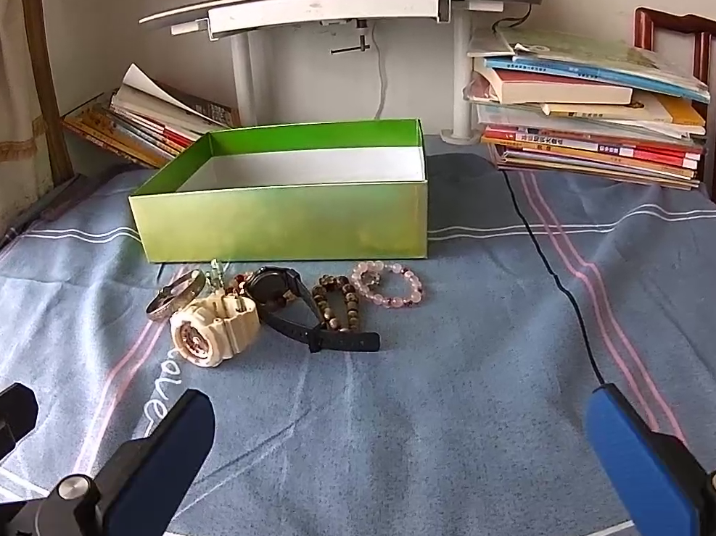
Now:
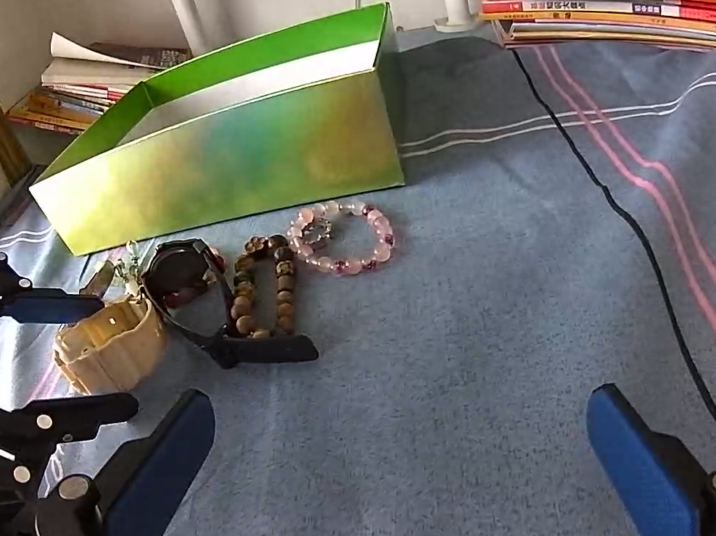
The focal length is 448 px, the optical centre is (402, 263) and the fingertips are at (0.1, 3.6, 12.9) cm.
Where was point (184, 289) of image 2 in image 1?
[271, 300]
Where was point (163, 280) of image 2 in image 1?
[258, 291]
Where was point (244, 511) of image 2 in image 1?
[336, 429]
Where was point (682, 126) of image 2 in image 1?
[613, 242]
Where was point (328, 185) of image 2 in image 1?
[371, 250]
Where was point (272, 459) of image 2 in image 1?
[353, 402]
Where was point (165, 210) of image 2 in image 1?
[237, 244]
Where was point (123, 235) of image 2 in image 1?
[197, 254]
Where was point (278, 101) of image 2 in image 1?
[348, 188]
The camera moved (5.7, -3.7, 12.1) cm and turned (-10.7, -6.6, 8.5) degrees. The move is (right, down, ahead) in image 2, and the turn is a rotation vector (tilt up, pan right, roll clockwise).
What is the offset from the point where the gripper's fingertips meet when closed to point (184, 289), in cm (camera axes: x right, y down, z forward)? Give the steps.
Match in image 1: (271, 300)
Lens distortion: too large to triangulate
Depth ≈ 22.2 cm
Right of the camera ≈ -11.8 cm
Down from the camera ≈ 1.4 cm
Offset = (right, down, depth) - fingertips = (-11.8, 1.4, 22.2) - (0.1, 3.6, 12.9) = (-11.9, -2.2, 9.3) cm
Is that point where the fingertips would close? no
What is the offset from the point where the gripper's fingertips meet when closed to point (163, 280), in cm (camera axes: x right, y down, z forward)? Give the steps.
Match in image 1: (258, 291)
Lens distortion: too large to triangulate
Depth ≈ 21.2 cm
Right of the camera ≈ -12.6 cm
Down from the camera ≈ 0.9 cm
Offset = (right, down, depth) - fingertips = (-12.6, 0.9, 21.2) - (0.1, 3.6, 12.9) = (-12.7, -2.7, 8.3) cm
Is that point where the fingertips would close? no
